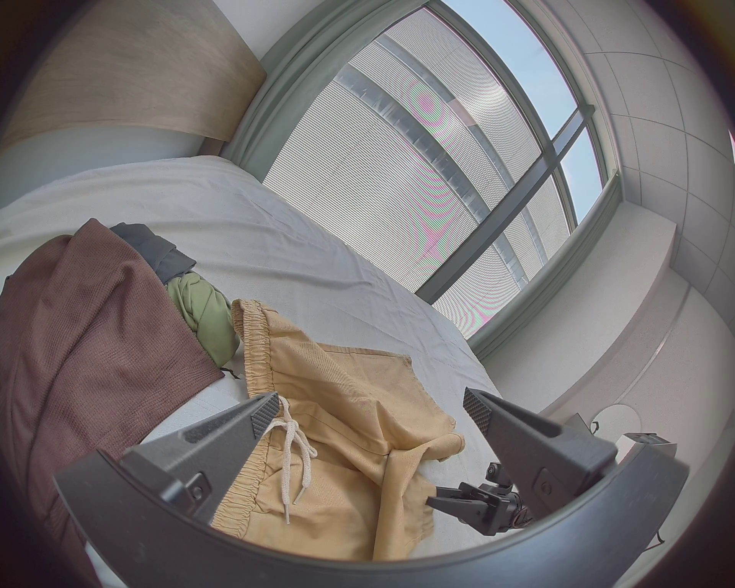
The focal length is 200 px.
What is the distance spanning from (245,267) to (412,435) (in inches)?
17.00

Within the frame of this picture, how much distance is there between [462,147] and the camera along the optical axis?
102.5 centimetres

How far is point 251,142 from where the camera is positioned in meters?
0.733

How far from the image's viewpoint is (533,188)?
3.567 ft

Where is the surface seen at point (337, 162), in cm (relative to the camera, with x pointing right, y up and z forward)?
(-16.9, 73.5, 97.6)

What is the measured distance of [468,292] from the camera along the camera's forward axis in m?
1.530

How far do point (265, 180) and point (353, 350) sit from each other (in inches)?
42.07

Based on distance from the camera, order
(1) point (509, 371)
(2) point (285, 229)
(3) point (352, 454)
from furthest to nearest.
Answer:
(1) point (509, 371), (2) point (285, 229), (3) point (352, 454)

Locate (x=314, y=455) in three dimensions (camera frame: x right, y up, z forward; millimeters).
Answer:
(-60, -182, 182)

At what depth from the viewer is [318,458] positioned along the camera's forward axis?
188 mm

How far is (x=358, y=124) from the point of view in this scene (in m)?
0.886

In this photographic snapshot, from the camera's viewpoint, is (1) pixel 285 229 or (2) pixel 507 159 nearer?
(1) pixel 285 229

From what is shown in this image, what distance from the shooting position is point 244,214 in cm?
51.3

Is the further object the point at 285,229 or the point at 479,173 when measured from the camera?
the point at 479,173

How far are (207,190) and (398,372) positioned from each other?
74.6cm

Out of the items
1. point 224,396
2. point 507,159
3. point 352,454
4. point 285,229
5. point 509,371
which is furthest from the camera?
point 509,371

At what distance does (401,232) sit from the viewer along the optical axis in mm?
1274

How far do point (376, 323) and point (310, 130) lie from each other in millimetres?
1056

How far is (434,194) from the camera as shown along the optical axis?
1.172 m

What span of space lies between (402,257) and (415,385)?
104.1 cm

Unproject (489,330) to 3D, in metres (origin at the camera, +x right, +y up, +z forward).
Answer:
(1.131, -0.337, 1.645)

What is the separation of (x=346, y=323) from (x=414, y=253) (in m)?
1.040

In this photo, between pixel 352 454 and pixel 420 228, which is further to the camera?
pixel 420 228
